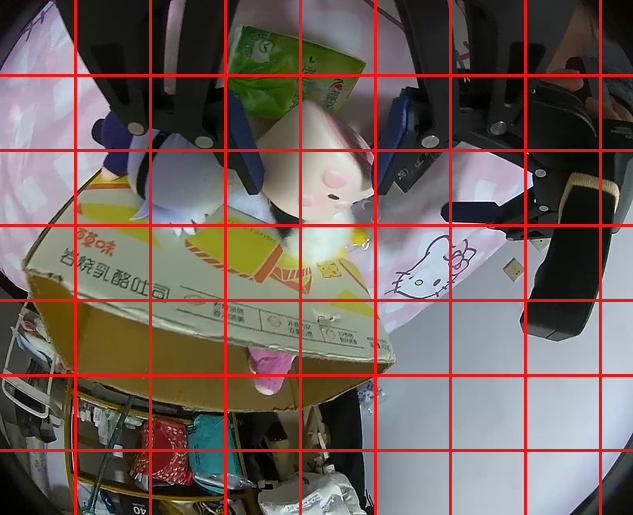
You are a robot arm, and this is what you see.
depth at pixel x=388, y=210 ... 22.1 cm
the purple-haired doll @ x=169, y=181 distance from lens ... 9.9 cm
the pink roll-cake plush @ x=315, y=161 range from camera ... 11.0 cm
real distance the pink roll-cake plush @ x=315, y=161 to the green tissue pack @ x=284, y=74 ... 5.3 cm
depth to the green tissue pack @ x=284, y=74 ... 10.1 cm
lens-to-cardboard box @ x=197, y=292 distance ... 10.1 cm
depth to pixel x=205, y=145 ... 7.5 cm
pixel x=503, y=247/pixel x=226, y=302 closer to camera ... pixel x=226, y=302
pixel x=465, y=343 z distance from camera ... 89.2 cm
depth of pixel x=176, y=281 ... 9.8 cm
